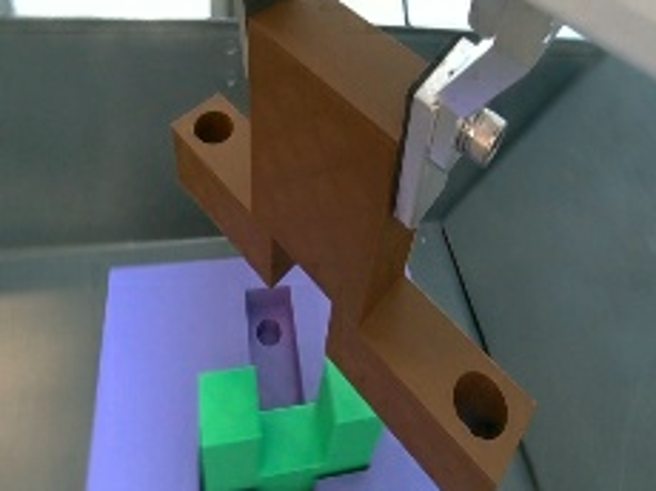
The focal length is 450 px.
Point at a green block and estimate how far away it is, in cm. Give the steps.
Pixel: (229, 429)
Edges: (201, 432), (260, 432)
Span in pixels = 260 - 201 = 59 px
Actual span ≈ 3.0 cm
Depth = focal length × actual span / span in pixels = 450 × 3.0 / 59 = 22.9 cm
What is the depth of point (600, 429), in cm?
31.6
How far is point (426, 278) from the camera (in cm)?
42.9
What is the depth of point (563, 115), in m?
0.405
